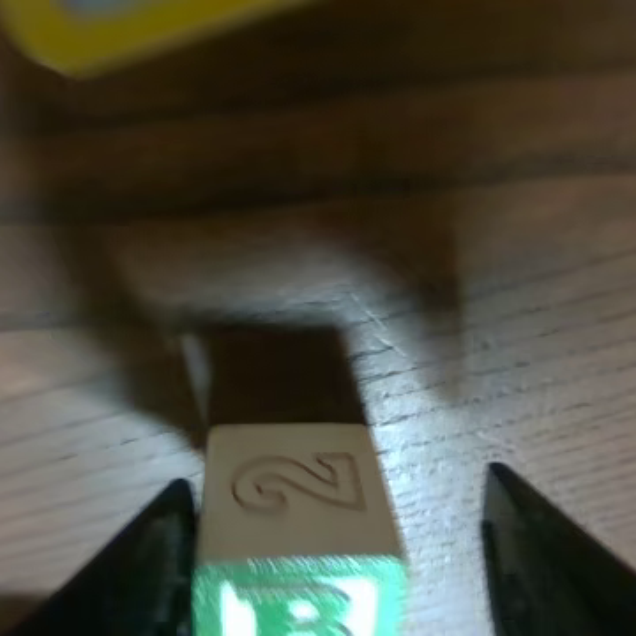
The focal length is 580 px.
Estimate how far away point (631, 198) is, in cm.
9.3
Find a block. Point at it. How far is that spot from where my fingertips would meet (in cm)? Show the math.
Where the fingertips would meet: at (325, 526), depth ≈ 9.5 cm
Block: at (299, 567), depth ≈ 8.4 cm
Ahead = object depth - fingertip depth = 8.4 - 9.5 = -1.1 cm
Right of the fingertips ≈ -0.4 cm
Down from the fingertips ≈ 0.2 cm
Straight-line distance = √(ahead² + right² + down²) = √((-1.1)² + (-0.4)² + 0.2²) = 1.2 cm
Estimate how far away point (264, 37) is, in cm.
7.7
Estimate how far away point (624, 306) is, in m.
0.10
